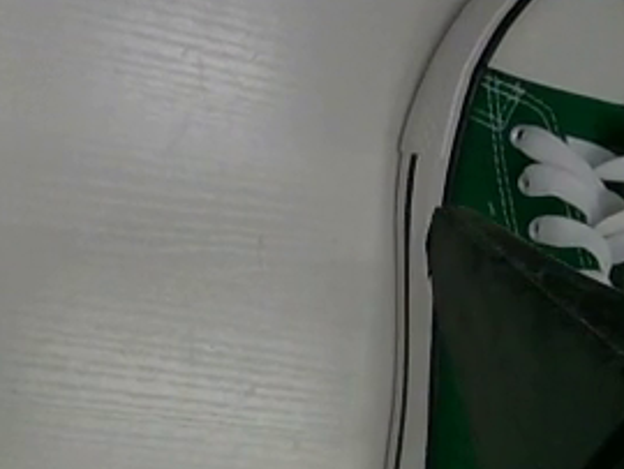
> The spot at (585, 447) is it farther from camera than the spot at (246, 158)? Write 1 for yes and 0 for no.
0
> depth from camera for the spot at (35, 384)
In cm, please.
30.8
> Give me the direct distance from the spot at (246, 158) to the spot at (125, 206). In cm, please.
4.8
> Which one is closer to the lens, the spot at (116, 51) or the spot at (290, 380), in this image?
spot at (116, 51)
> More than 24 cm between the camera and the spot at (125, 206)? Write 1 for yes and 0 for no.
1
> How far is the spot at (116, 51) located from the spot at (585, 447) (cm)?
24.1
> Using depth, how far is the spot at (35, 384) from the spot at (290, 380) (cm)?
9.7
